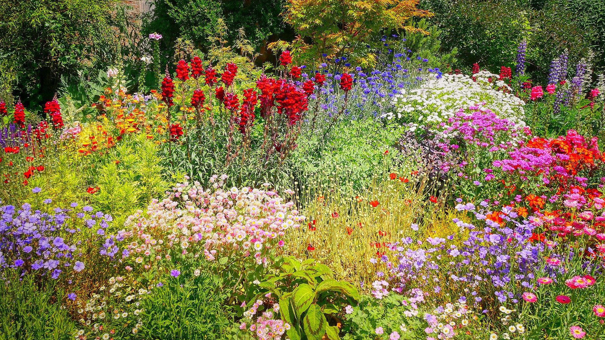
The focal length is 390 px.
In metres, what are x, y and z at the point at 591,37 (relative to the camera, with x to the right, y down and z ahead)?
(7.06, -3.23, 9.63)

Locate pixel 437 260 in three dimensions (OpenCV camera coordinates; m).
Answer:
(1.02, 0.68, 2.95)

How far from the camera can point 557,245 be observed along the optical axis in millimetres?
2819

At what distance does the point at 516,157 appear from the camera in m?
3.66

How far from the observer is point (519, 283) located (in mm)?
2586

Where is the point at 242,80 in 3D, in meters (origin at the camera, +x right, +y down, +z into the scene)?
(-1.05, -1.57, 6.86)

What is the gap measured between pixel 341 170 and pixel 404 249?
51.9 inches

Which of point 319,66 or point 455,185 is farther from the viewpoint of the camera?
point 319,66

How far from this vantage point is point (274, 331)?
193 cm

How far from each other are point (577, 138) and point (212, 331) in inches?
137

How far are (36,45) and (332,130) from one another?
616 centimetres

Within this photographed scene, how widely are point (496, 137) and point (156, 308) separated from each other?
4072 mm

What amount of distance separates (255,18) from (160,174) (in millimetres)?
7635

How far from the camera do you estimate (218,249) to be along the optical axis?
2.48 metres

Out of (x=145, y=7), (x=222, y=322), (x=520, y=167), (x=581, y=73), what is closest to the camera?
(x=222, y=322)

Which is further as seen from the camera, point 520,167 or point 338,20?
point 338,20

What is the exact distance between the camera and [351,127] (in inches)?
209

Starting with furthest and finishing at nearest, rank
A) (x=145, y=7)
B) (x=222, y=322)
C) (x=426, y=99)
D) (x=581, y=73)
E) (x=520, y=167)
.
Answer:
(x=145, y=7)
(x=581, y=73)
(x=426, y=99)
(x=520, y=167)
(x=222, y=322)

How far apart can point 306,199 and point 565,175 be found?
2379 mm

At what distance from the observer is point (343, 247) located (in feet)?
10.6

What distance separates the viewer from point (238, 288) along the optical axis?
2467mm

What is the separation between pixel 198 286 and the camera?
208 cm

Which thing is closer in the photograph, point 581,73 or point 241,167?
point 241,167
